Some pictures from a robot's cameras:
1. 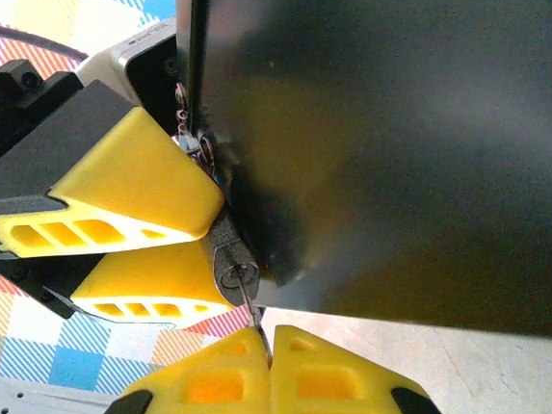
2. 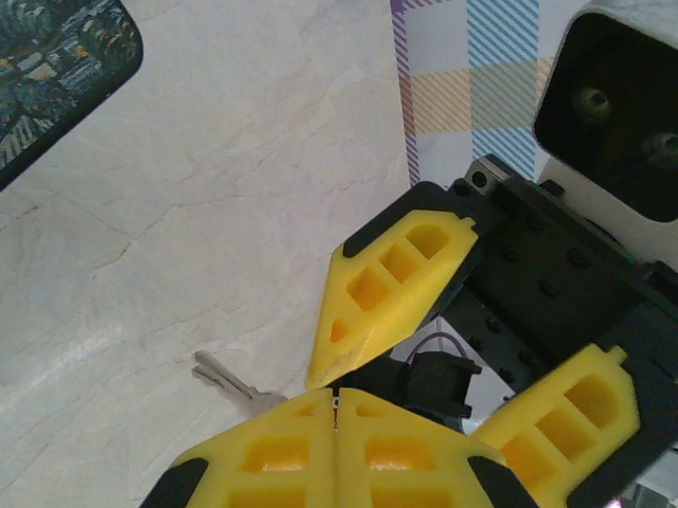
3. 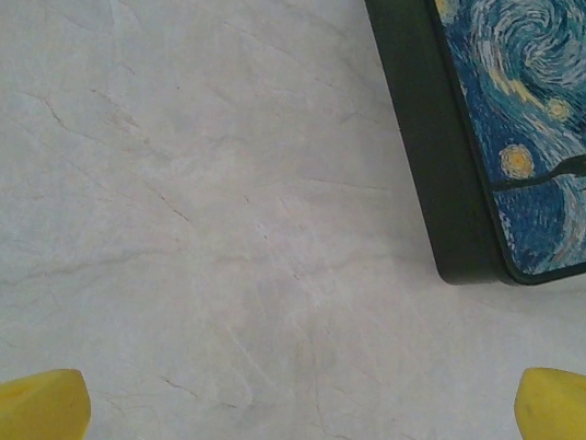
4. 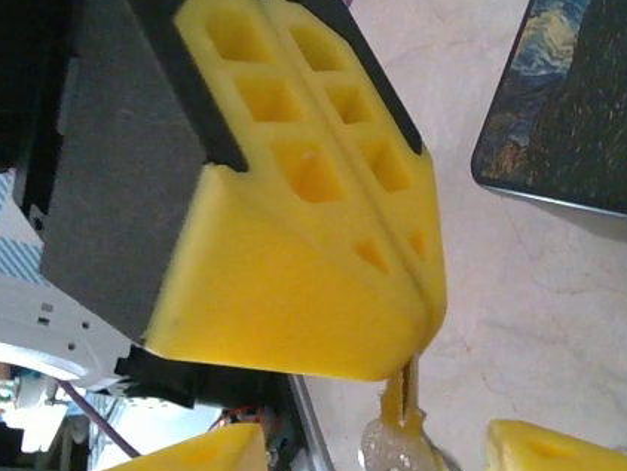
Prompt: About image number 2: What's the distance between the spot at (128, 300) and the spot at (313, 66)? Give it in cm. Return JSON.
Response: {"value_cm": 27.3}

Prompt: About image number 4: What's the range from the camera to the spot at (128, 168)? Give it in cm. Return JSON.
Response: {"value_cm": 8.5}

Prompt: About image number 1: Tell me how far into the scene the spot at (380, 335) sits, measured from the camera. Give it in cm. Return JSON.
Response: {"value_cm": 34.3}

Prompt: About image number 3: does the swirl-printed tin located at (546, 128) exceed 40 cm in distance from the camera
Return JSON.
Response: {"value": false}

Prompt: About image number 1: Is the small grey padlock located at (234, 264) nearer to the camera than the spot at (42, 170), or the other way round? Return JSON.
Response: {"value": "spot at (42, 170)"}

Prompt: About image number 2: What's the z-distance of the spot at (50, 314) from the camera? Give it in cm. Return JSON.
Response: {"value_cm": 22.2}

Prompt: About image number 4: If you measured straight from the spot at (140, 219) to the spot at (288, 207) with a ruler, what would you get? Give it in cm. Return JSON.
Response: {"value_cm": 2.2}

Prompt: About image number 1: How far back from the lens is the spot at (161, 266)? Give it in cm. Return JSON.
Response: {"value_cm": 13.1}

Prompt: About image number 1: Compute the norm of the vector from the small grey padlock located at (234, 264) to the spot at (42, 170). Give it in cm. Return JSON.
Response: {"value_cm": 5.8}

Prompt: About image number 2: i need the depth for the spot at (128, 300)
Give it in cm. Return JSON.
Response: {"value_cm": 26.0}

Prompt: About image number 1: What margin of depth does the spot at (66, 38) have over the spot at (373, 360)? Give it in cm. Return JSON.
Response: {"value_cm": 21.7}

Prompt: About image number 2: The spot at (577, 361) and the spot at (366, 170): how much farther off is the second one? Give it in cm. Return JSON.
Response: {"value_cm": 40.6}

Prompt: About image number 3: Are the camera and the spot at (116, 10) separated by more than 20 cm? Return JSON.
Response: {"value": true}

